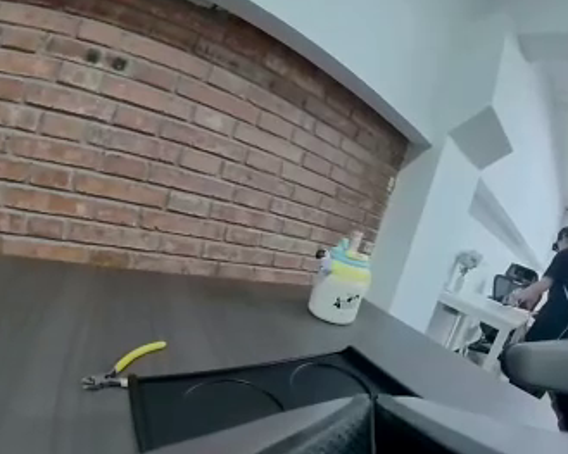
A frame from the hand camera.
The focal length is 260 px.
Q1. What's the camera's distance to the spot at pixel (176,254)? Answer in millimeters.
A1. 754 millimeters

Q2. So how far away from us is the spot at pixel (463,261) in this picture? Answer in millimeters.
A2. 1458 millimeters

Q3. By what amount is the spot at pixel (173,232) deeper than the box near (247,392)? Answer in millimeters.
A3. 543 millimeters

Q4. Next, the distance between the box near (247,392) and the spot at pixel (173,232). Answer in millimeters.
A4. 619 millimeters

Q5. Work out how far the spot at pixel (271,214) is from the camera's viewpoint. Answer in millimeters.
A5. 867 millimeters

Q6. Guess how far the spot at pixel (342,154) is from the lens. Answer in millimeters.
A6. 940 millimeters

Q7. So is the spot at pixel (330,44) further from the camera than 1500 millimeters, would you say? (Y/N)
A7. N

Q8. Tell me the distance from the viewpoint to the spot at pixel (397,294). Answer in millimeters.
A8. 982 millimeters

